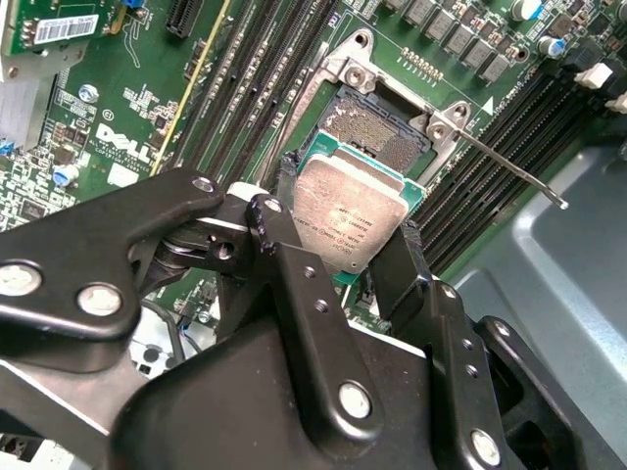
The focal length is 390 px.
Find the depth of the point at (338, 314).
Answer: approx. 7.9 centimeters
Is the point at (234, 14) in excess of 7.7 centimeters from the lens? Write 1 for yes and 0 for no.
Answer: 1
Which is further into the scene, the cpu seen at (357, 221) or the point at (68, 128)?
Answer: the point at (68, 128)
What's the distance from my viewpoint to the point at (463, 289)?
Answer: approx. 21.9 centimeters
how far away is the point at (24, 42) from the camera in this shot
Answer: approx. 10.5 centimeters
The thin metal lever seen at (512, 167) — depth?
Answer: approx. 14.1 centimeters
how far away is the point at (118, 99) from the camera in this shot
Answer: approx. 17.6 centimeters
